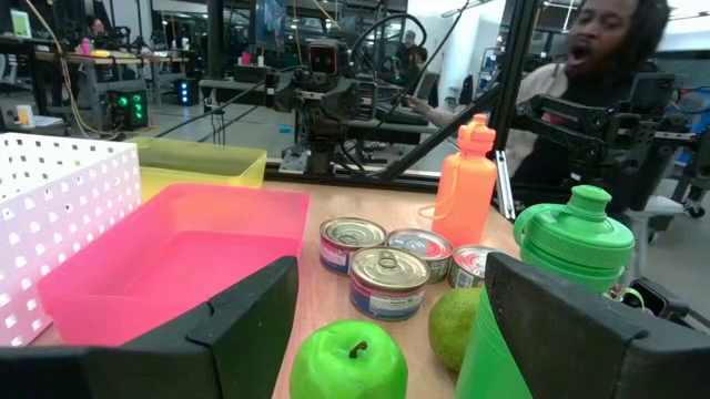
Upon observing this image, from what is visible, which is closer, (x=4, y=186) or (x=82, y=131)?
(x=4, y=186)

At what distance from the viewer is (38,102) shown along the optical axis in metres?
3.577

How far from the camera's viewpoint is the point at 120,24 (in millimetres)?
4045

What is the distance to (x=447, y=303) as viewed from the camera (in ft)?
1.002

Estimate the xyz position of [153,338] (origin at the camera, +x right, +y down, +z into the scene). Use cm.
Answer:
(-3.5, 2.3, 6.1)

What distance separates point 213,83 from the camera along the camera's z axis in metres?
1.127

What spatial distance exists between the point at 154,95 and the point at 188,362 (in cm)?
522.4

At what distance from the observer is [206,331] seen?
6.2 centimetres

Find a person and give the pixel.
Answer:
[599,67]

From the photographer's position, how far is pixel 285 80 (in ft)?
1.765

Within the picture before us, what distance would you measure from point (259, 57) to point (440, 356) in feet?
3.677

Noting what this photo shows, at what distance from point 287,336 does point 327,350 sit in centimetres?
14.2

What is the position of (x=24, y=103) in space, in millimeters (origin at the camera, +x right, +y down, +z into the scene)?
(-3346, -1009, 3576)

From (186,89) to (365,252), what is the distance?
4.685 metres

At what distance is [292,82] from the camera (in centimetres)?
55.0

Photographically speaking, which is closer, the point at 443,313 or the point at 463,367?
the point at 463,367

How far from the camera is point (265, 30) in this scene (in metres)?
1.136

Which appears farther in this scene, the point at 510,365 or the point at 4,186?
the point at 4,186
